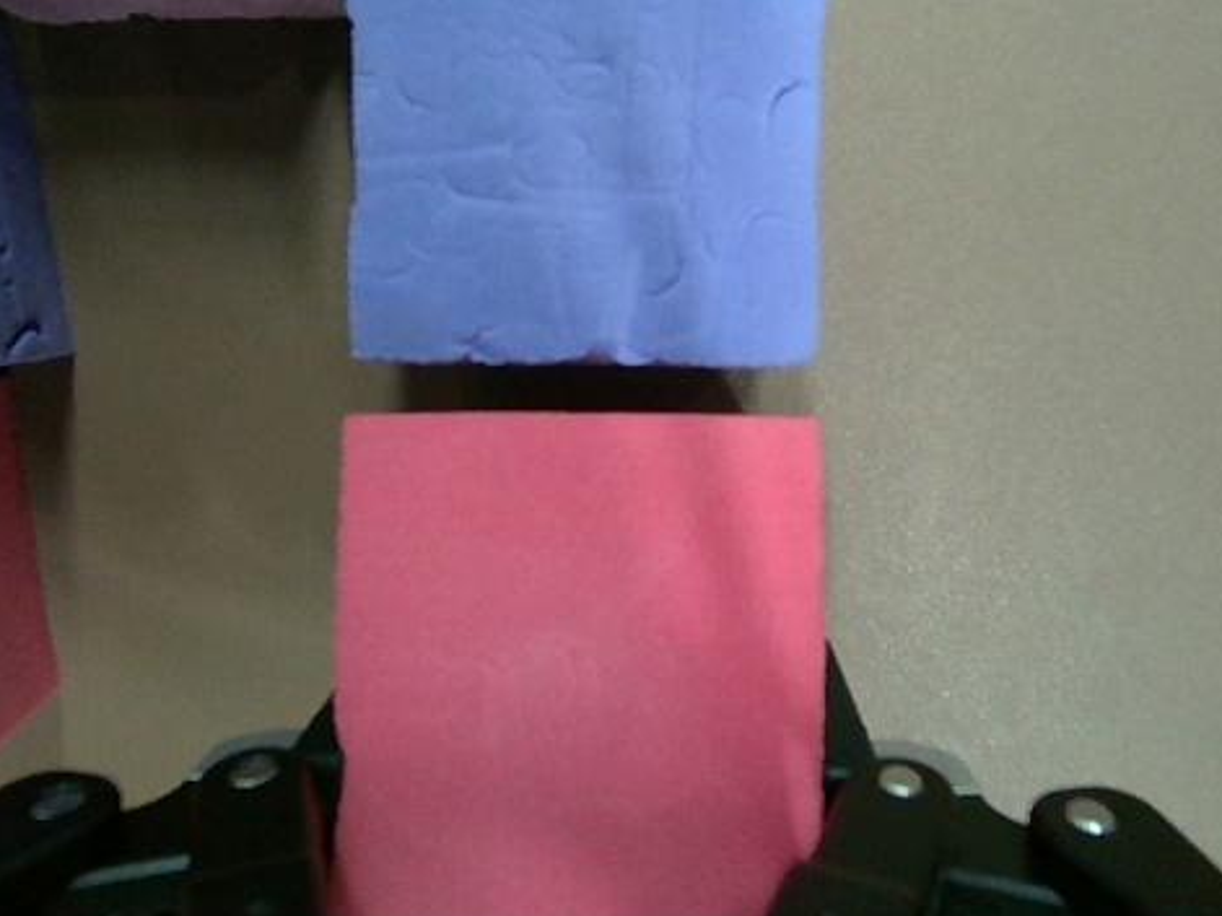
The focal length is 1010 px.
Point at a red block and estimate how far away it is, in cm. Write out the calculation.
Location: (577, 673)
Edges: (335, 674), (823, 679)
Size in the image = √((823 - 335)² + (679 - 674)²) = 488 px
Real size ≈ 5.8 cm
Depth = focal length · real size / size in the image = 1010 · 5.8 / 488 = 12.0 cm
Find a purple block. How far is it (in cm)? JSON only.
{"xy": [587, 118], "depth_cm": 12.3}
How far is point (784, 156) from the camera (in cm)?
12.3
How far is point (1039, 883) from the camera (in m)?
0.103
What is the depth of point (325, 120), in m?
0.181
